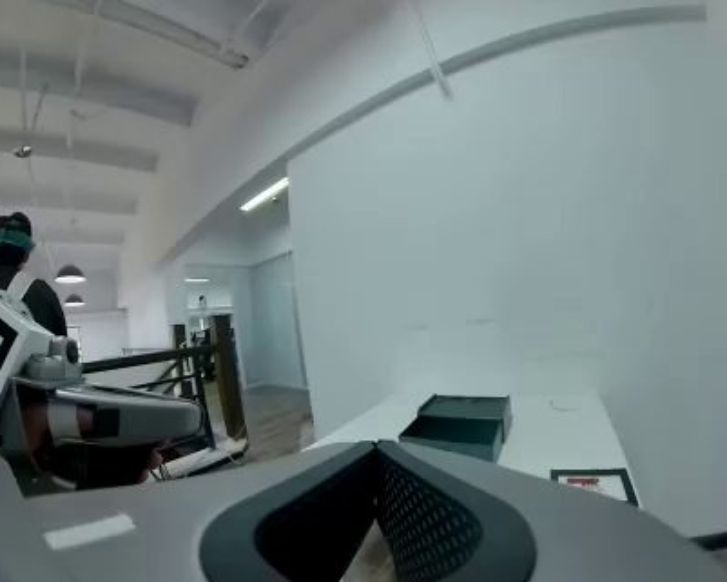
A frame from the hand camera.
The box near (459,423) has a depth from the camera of 0.6 m.
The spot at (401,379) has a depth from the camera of 1.1 m.
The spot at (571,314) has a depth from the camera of 0.8 m.
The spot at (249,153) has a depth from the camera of 1.8 m.
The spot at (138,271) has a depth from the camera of 3.9 m.
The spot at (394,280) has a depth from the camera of 1.1 m.
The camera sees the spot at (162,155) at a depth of 3.2 m.
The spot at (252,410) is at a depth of 3.3 m.
